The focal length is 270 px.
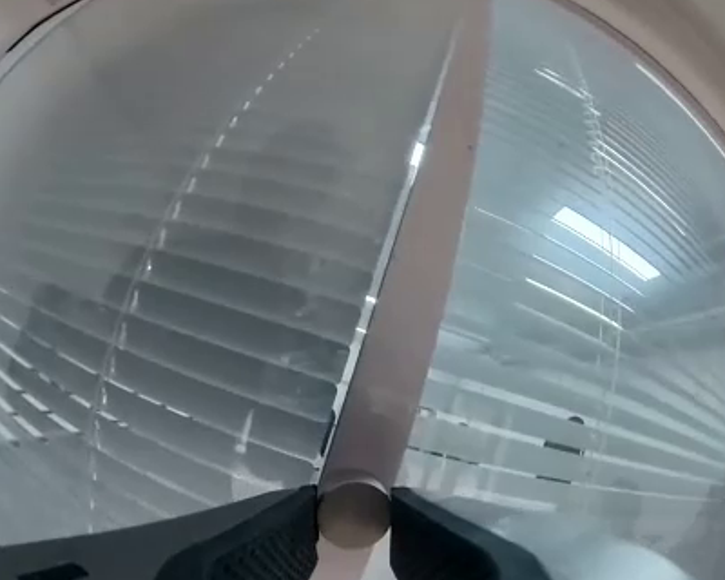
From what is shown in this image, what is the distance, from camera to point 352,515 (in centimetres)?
8.3

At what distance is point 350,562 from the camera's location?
8.2 centimetres

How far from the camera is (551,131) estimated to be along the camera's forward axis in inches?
9.46

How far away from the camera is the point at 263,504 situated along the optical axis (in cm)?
6.7

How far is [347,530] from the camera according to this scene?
0.081 meters
